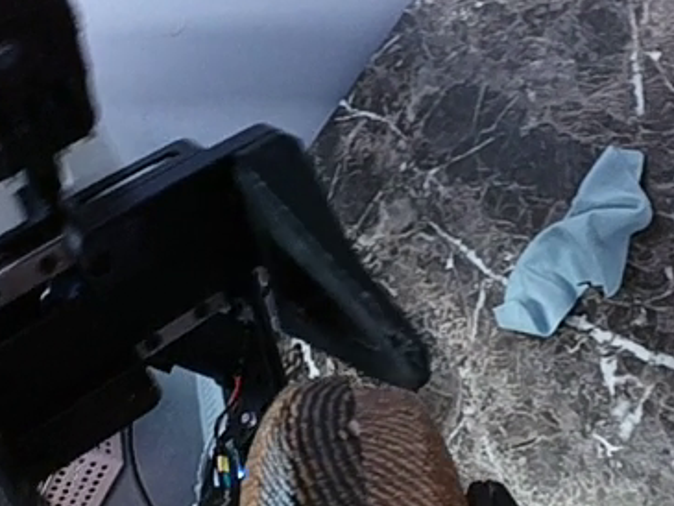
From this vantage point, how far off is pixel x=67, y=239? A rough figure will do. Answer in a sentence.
The depth is 17 centimetres.
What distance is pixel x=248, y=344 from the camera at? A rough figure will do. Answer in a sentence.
I'd estimate 57 centimetres.
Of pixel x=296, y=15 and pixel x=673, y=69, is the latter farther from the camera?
No
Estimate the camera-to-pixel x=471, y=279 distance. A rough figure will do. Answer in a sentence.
It's roughly 39 centimetres from the lens.
